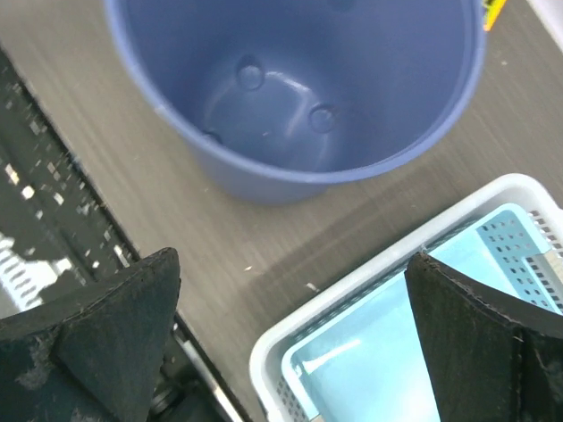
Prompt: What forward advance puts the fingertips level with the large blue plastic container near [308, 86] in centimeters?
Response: Something like 38.3 cm.

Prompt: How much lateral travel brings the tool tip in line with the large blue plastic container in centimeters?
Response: That's 1.6 cm right.

